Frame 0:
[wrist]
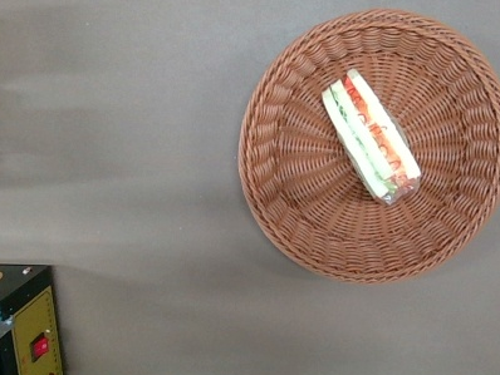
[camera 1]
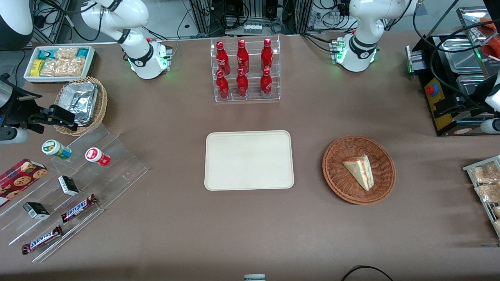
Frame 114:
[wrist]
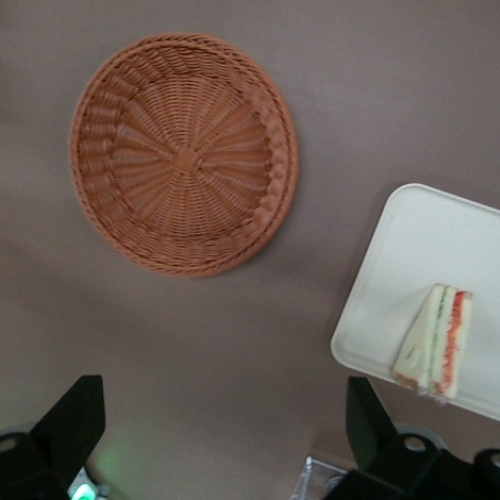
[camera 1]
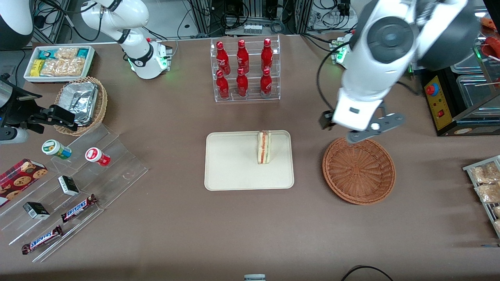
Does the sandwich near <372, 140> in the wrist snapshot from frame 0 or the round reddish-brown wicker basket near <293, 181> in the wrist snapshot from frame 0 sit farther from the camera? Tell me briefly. The round reddish-brown wicker basket is the farther one.
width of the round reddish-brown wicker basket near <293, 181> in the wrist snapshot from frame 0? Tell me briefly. roughly 0.290m
